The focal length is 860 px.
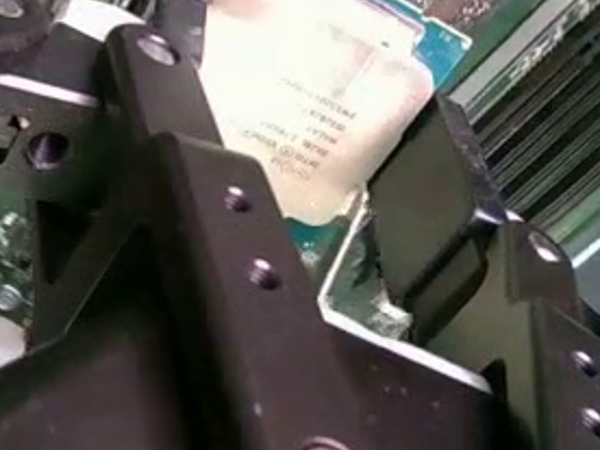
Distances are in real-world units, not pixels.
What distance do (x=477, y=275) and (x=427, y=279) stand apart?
0.014 metres

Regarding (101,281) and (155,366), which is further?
(101,281)

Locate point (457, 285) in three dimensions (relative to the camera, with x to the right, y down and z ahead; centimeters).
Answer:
(2.3, 0.9, 12.9)

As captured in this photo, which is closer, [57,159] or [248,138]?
[57,159]

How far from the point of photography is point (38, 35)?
0.345ft

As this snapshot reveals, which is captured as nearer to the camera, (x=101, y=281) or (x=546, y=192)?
(x=101, y=281)

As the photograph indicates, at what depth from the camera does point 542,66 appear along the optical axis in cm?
20.9

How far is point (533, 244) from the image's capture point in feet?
0.421

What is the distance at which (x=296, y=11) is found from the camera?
14.2cm

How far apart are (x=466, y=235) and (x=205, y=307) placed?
2.59 inches

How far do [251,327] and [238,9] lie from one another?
81 millimetres

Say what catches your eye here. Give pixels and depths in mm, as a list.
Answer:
- cpu (331, 133): 156 mm

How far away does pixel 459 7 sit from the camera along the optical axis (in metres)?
0.197

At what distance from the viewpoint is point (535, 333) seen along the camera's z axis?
0.101 meters

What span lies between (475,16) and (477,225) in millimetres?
85

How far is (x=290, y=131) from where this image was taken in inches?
6.08

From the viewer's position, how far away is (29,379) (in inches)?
2.67

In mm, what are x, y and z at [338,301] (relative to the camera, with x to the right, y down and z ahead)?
(11, 21, 254)
